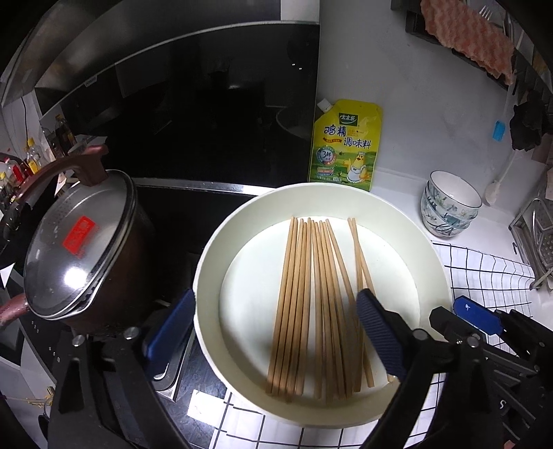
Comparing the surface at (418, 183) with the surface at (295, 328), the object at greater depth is the surface at (418, 183).
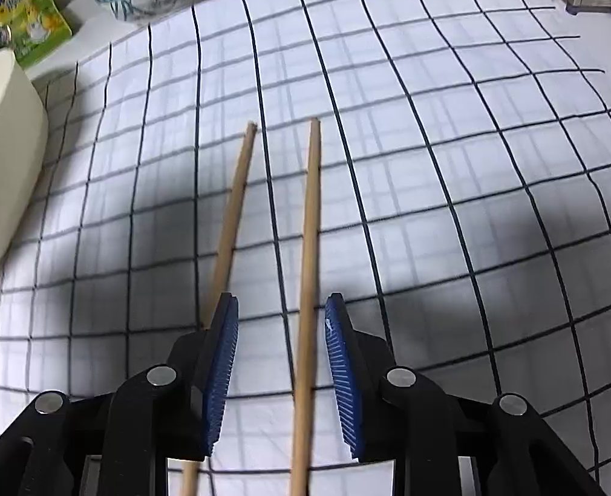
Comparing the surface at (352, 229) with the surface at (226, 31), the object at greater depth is the surface at (226, 31).
